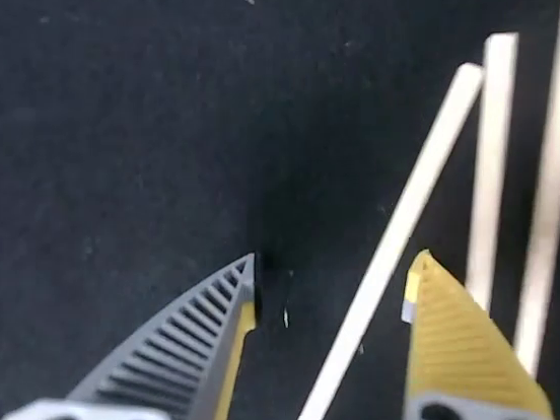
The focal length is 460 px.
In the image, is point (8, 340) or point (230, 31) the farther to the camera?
point (8, 340)

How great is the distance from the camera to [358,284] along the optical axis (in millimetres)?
130

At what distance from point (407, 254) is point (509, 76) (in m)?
0.051

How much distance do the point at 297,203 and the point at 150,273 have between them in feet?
0.154

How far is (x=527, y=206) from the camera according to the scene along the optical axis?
4.72 inches

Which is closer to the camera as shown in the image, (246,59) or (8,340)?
(246,59)

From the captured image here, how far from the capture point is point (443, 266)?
0.126 meters

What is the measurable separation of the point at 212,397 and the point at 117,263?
56 millimetres

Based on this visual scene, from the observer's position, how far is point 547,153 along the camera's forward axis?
4.53 inches

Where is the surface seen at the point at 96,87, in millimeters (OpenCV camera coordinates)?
(-46, -31, 117)

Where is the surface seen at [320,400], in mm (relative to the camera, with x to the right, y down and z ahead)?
(12, 58, 143)

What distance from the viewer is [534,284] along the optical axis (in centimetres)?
12.7

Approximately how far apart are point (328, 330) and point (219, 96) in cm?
7.2

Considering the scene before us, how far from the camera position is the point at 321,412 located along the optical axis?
0.473ft

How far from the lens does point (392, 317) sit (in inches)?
5.21

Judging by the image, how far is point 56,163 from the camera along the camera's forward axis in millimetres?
124

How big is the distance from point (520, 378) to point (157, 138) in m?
0.097

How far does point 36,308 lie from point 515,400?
0.417ft

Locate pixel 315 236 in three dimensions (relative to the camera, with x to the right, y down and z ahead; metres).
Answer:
(0.010, 0.007, 0.126)

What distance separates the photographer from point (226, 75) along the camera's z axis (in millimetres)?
114
